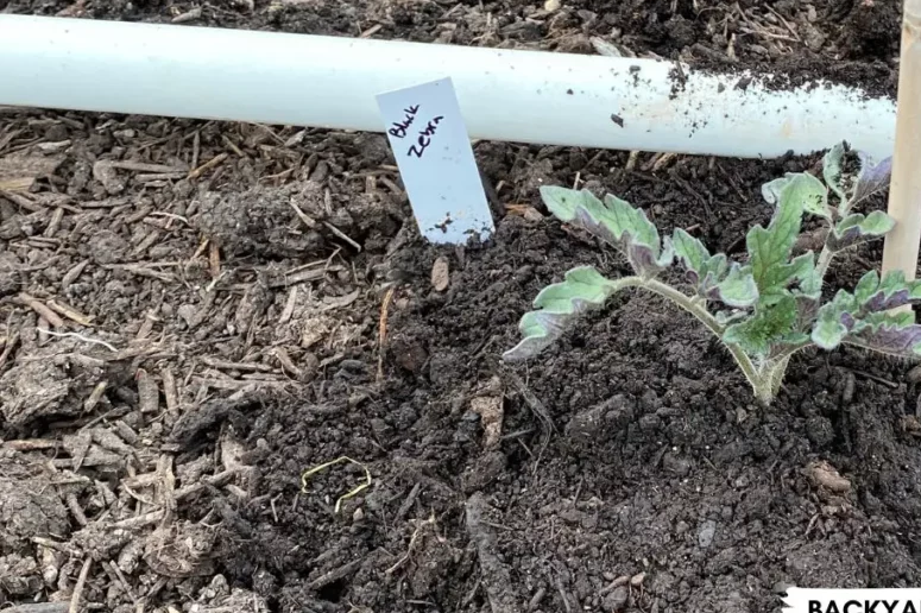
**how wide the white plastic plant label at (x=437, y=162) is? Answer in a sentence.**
The real width of the white plastic plant label at (x=437, y=162) is roughly 2.3 cm.

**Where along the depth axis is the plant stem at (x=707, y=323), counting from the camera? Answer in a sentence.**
The camera is separated from the plant stem at (x=707, y=323) by 43.4 cm.

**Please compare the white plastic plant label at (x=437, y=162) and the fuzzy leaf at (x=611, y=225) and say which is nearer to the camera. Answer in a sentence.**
Between the white plastic plant label at (x=437, y=162) and the fuzzy leaf at (x=611, y=225), the lens is nearest to the fuzzy leaf.

